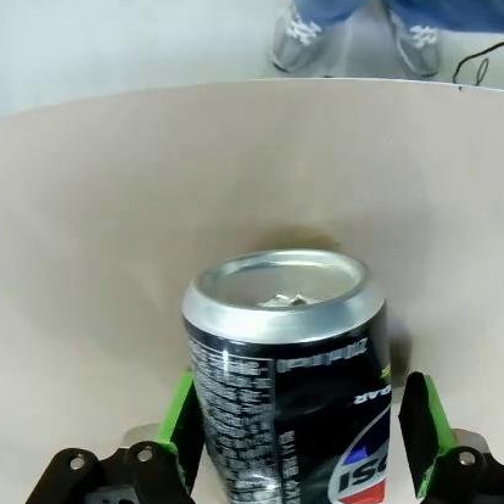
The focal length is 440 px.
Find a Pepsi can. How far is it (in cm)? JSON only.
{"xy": [287, 324], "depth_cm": 9.2}
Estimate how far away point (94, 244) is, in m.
0.13
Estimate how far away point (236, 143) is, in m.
0.12
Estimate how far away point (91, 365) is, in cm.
14.4
